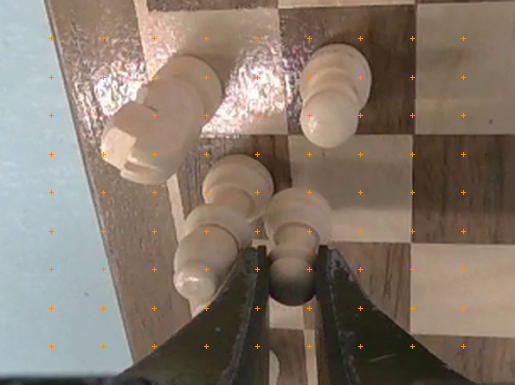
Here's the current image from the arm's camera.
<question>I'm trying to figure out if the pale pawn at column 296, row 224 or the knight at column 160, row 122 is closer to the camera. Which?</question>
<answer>the knight</answer>
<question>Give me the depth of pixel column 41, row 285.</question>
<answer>about 0.234 metres</answer>
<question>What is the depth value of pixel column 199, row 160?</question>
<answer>about 0.168 metres</answer>
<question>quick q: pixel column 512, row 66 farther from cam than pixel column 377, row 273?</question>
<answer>no</answer>
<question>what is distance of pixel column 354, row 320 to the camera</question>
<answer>about 0.097 metres</answer>
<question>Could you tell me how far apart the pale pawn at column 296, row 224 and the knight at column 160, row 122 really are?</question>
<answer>about 0.043 metres</answer>
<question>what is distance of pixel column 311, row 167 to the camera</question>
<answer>about 0.162 metres</answer>
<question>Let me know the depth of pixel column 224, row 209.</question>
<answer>about 0.149 metres</answer>
